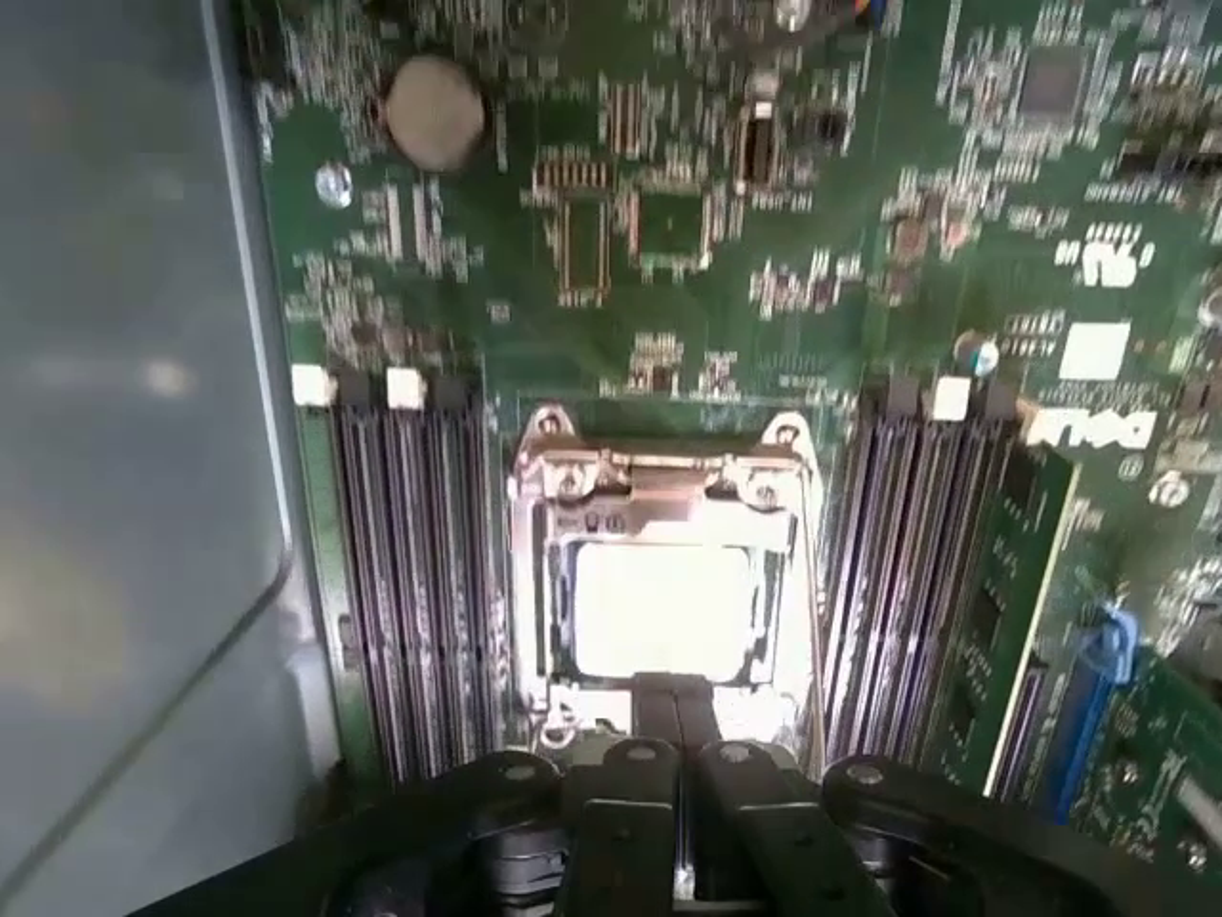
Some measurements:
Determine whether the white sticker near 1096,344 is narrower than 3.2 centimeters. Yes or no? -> Yes
